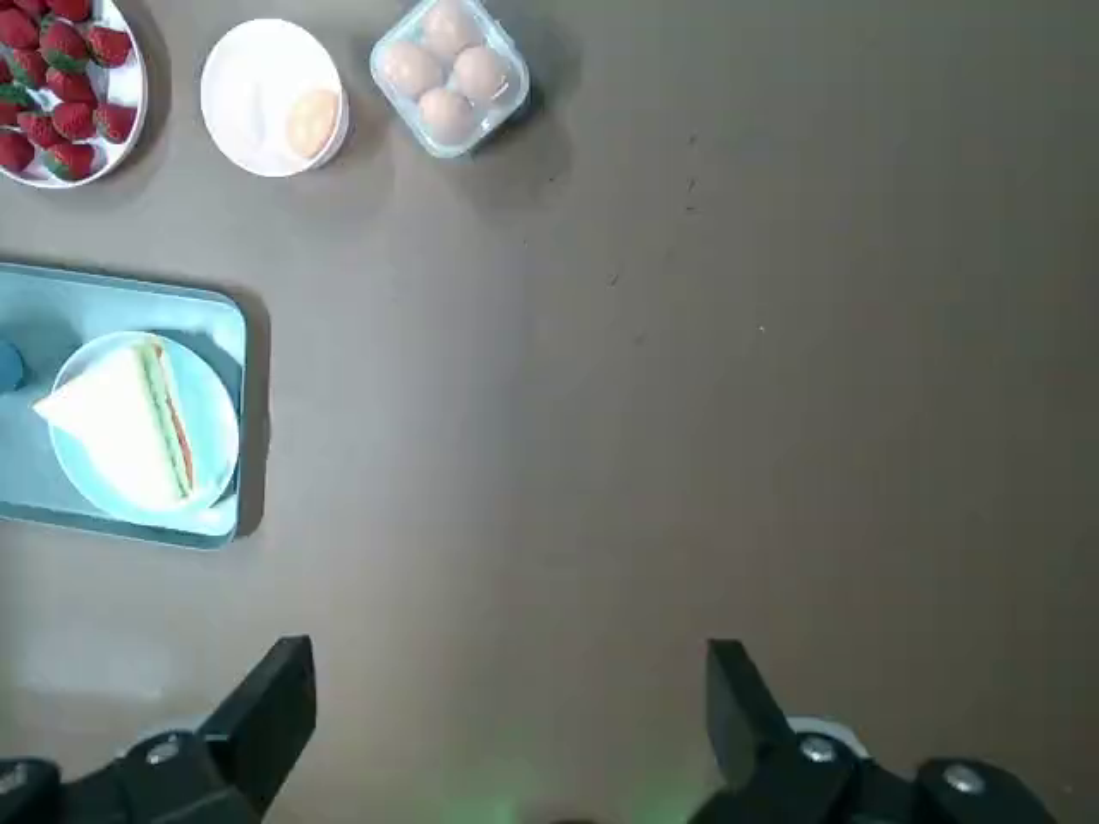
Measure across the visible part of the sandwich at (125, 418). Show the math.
True size: about 13.7 cm
Edge pixels: (91, 368), (184, 502)
Apparent size = sqrt((184 - 91)^2 + (502 - 368)^2) = 163 px
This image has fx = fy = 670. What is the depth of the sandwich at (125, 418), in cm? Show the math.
Depth = focal length * true size / apparent size = 670 * 13.7 / 163 = 56.3 cm
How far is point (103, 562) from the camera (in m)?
0.67
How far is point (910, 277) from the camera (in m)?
0.55
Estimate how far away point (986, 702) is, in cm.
61.4
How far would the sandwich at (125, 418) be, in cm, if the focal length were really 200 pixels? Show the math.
Depth = focal length * true size / apparent size = 200 * 13.7 / 163 = 16.8 cm
